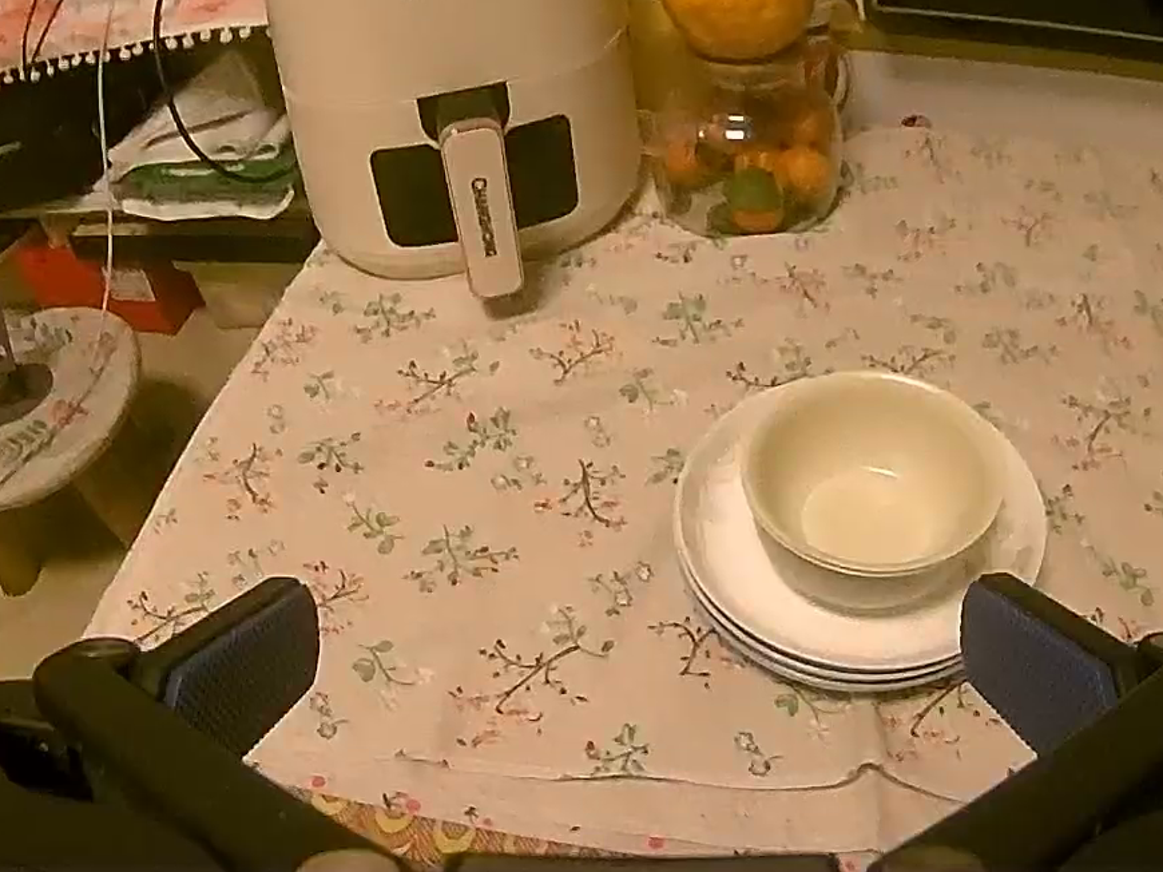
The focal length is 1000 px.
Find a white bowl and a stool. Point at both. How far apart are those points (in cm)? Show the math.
White bowl: pixel (865, 472), depth: about 47.1 cm
Stool: pixel (4, 472), depth: about 75.6 cm
Offset in the image plane: about 68.0 cm
Depth offset = 75.6 - 47.1 = 28.5 cm
Distance = sqrt(offset in the image plane^2 + depth offset^2) = sqrt(68.0^2 + 28.5^2) = 73.7 cm
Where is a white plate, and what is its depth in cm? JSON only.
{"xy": [725, 551], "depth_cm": 45.2}
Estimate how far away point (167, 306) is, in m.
1.122
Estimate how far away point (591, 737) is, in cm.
41.9
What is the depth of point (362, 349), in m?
0.626
